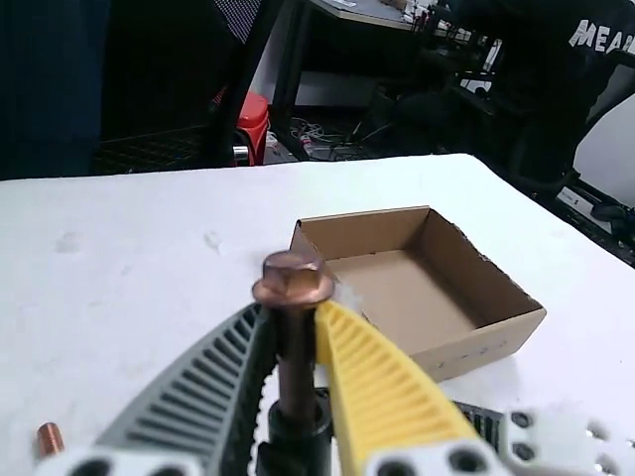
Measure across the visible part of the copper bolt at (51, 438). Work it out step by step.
Real size ~ 1.4 cm
Opposite edges: (38, 442), (61, 436)
Size in the image = sqrt((61 - 38)**2 + (442 - 436)**2) = 24 px
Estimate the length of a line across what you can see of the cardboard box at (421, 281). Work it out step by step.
Real size ~ 18.8 cm
Opposite edges: (348, 215), (503, 356)
Size in the image = sqrt((503 - 348)**2 + (356 - 215)**2) = 210 px
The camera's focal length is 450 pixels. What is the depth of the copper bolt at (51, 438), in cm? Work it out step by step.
Depth = focal length * real size / size in the image = 450 * 1.4 / 24 = 26.2 cm
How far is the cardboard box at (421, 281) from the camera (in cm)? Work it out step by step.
Depth = focal length * real size / size in the image = 450 * 18.8 / 210 = 40.3 cm
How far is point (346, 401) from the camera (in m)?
0.090
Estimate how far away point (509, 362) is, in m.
0.401
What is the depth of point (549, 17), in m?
1.568
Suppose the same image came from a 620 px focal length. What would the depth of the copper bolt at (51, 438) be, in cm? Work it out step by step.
Depth = focal length * real size / size in the image = 620 * 1.4 / 24 = 36.2 cm
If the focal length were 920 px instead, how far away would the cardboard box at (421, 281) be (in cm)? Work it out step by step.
Depth = focal length * real size / size in the image = 920 * 18.8 / 210 = 82.4 cm
